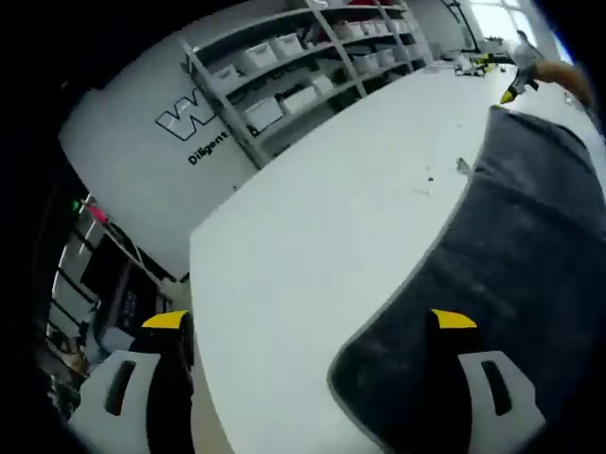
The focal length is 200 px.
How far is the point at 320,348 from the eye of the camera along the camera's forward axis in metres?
0.20

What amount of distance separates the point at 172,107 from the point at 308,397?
8.108ft

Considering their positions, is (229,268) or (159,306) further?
(159,306)

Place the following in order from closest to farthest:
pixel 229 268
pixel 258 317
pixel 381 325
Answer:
pixel 381 325
pixel 258 317
pixel 229 268

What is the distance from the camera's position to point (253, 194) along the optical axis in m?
0.60

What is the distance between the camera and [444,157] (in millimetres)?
294

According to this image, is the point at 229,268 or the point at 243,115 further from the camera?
the point at 243,115

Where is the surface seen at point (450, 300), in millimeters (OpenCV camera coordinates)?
(146, 75, 155)

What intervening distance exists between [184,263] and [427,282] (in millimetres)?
2557

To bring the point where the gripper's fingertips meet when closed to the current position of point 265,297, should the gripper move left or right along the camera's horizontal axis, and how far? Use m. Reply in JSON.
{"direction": "left", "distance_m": 0.060}

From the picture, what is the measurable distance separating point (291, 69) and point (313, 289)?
270.7cm

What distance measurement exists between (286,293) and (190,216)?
2178mm

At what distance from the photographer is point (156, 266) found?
1.81 metres

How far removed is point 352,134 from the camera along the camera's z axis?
55.1cm

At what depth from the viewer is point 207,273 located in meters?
0.42

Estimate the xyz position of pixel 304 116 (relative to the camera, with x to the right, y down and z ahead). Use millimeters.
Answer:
(-28, -1407, 2313)

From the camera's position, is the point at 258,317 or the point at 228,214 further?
the point at 228,214

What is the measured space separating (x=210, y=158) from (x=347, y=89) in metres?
2.09

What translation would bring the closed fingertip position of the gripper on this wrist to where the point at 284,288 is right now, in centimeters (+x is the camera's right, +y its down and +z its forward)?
(-3.0, 4.1, 16.2)

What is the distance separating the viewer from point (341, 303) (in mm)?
227

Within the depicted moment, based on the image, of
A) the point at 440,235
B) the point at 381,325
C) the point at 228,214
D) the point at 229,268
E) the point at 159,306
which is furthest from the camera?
the point at 159,306

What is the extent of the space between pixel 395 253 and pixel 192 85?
8.113 ft

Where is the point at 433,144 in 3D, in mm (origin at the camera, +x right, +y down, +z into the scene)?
(266, -172, 335)

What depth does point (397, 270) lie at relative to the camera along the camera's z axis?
0.22 metres

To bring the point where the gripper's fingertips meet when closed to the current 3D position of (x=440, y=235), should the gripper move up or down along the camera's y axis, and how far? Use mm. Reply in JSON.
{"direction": "up", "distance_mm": 39}

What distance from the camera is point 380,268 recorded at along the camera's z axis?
0.23 metres

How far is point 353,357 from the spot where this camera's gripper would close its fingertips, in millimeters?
106
